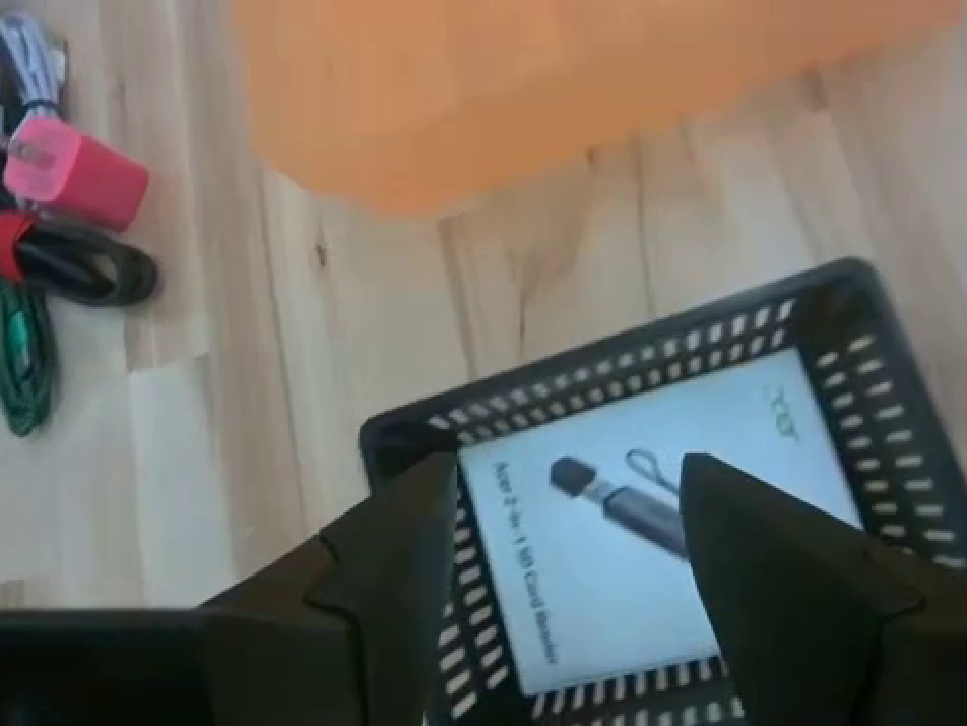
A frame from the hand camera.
If pixels are streamed from the bottom row upward, does the red-pink plug near x=76, y=177 arrive before the white printed card near x=647, y=533? no
If the white printed card near x=647, y=533 and the red-pink plug near x=76, y=177 traded places, would the red-pink plug near x=76, y=177 then be on the left or right of the white printed card near x=647, y=533 in the photo? right
After turning this image 90 degrees to the left, is the red-pink plug near x=76, y=177 in the bottom or top half? bottom
